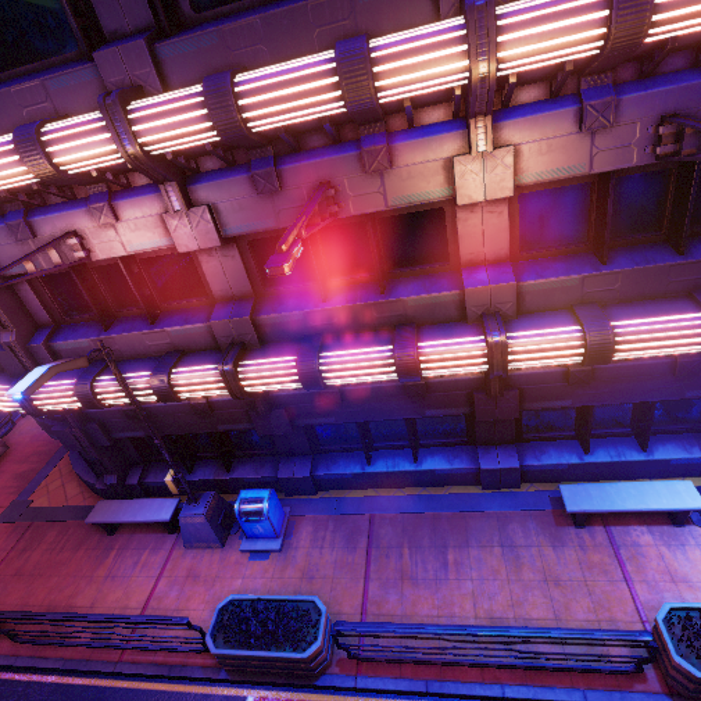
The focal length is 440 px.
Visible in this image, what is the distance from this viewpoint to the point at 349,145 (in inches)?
270

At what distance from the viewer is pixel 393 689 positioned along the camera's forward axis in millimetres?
8009

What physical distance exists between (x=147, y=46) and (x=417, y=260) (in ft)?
18.1

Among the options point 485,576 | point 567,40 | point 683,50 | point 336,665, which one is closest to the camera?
point 567,40

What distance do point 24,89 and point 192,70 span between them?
2.87m

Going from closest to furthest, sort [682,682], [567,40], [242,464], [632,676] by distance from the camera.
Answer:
[567,40], [682,682], [632,676], [242,464]

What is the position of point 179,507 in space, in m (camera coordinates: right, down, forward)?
(-4.68, 4.26, 12.32)

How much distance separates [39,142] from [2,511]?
12.4 meters

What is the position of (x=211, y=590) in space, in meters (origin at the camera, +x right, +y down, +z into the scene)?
(-3.12, 5.35, 10.18)

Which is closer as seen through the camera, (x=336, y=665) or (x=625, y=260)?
(x=625, y=260)

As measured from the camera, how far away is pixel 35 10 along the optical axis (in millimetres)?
6773

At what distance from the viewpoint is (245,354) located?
355 inches

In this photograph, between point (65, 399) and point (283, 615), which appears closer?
point (283, 615)

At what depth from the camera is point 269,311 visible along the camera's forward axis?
885 centimetres

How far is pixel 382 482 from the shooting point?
1131cm

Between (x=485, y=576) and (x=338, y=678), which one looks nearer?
(x=338, y=678)

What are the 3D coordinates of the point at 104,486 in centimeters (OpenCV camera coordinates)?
(-686, 376, 1251)

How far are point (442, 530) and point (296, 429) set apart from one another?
13.5ft

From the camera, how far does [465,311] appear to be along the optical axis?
8.24 metres

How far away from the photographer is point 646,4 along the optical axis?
472 centimetres

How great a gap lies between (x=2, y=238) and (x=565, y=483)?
42.7 feet

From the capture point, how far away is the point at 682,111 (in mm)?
6044

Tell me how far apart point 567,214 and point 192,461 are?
35.9 ft
